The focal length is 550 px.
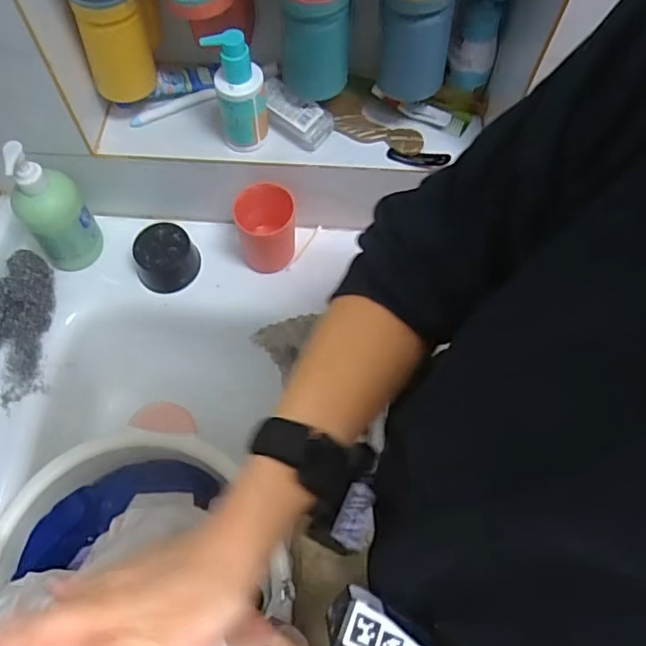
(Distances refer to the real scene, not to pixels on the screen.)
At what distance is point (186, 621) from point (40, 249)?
0.474 meters

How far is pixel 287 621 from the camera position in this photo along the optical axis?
0.520 m

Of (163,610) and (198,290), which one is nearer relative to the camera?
(163,610)

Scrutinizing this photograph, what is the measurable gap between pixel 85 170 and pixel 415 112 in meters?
0.377

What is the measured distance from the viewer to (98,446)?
56.5cm

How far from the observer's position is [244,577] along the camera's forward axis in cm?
30.8

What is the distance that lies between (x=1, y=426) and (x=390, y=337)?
455 millimetres

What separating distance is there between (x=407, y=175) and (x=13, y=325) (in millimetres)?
463

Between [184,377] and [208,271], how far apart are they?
0.482 feet

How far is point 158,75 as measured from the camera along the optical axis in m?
0.575

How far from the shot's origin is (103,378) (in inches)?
26.35

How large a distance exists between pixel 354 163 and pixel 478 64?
0.532ft

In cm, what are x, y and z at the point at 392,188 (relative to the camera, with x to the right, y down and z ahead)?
(7.6, -14.8, 60.5)

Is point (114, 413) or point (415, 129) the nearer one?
point (415, 129)

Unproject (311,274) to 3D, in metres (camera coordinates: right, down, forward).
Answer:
(-0.015, -0.060, 0.665)

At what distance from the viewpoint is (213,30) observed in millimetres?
500

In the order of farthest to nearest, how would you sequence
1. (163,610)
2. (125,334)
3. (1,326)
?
(125,334)
(1,326)
(163,610)

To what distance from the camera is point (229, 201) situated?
68.8 cm

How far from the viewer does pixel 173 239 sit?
62.2 cm

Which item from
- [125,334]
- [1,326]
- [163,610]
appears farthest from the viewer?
[125,334]

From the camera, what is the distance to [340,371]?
35.0 cm

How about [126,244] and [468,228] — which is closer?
[468,228]

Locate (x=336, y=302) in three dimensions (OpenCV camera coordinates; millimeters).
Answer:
(8, -15, 367)
